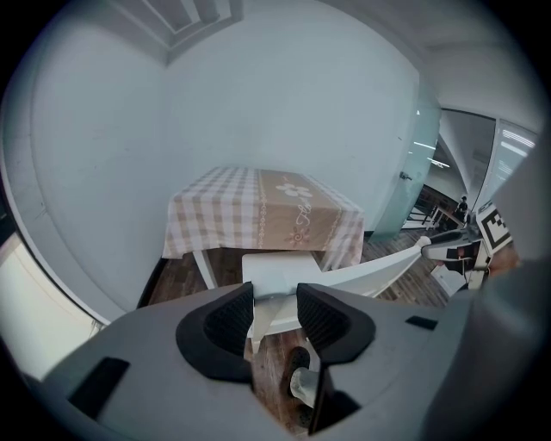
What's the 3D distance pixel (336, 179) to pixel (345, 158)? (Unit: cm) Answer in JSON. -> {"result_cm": 22.4}
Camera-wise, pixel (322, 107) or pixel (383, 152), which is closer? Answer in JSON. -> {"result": "pixel (322, 107)"}
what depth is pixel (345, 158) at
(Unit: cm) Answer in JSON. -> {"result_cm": 107.3}
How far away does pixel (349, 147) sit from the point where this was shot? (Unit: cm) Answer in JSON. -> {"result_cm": 102.5}
